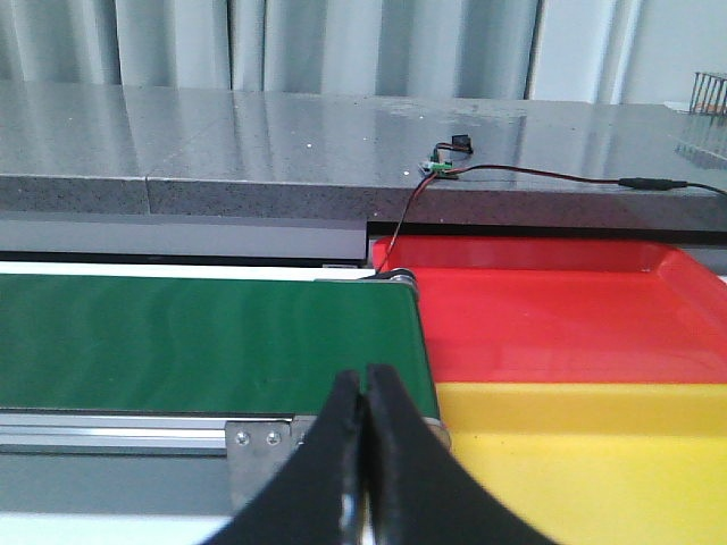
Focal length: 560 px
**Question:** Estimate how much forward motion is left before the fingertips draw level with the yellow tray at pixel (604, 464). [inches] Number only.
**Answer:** 7.4

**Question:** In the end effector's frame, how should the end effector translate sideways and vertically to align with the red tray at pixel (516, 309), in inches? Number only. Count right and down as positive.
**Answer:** [5.6, 6.3]

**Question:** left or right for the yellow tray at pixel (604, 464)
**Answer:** right

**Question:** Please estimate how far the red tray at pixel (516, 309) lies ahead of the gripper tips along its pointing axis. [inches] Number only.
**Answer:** 15.0

